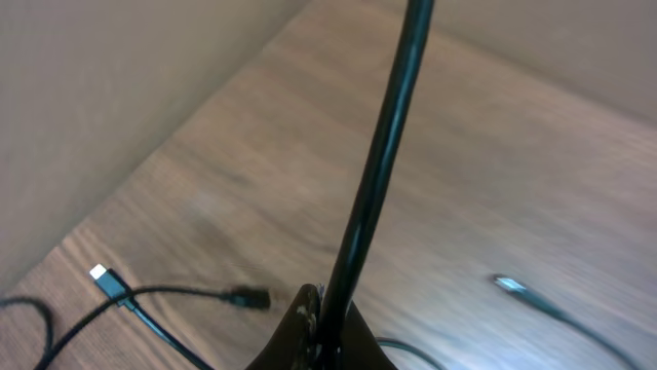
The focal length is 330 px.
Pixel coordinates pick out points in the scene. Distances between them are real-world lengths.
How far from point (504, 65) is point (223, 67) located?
293 mm

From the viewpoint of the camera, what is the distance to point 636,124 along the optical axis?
296 millimetres

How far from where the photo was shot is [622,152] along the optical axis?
0.289 m

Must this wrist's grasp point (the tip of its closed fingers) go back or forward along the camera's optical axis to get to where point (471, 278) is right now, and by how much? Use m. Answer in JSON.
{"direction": "forward", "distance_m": 0.164}

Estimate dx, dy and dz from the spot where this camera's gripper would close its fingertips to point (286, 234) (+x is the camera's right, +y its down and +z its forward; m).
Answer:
(-0.036, 0.009, 0.193)

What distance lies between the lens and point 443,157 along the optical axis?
0.996ft

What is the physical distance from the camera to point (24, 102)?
236mm

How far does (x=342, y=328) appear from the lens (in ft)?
0.225

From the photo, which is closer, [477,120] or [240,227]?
[240,227]

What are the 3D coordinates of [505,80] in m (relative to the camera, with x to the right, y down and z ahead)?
(0.176, -0.105, 0.331)

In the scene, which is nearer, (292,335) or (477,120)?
(292,335)

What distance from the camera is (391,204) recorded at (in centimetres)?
29.0

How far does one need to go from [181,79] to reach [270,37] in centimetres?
11.8

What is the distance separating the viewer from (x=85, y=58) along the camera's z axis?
0.829ft

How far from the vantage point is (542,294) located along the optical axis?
0.249 m

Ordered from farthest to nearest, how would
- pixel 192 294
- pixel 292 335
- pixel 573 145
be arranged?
pixel 573 145, pixel 192 294, pixel 292 335

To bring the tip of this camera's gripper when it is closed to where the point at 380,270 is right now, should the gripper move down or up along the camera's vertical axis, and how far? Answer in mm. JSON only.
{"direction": "down", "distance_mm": 35}

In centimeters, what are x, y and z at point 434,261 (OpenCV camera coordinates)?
(8.4, 6.1, 26.7)

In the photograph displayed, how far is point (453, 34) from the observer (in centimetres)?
35.6

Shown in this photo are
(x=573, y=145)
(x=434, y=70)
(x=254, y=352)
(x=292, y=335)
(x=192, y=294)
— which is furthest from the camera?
(x=434, y=70)

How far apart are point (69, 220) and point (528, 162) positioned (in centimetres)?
42.0

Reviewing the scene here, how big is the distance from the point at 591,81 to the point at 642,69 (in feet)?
0.116

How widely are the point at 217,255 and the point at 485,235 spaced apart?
0.225 metres

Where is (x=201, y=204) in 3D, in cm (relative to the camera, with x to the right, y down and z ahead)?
(-11.8, 1.7, 30.8)

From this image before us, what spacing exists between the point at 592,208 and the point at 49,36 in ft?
1.409

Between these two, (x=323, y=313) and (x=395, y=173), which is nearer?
(x=323, y=313)

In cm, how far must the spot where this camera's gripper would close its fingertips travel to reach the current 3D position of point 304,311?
2.1
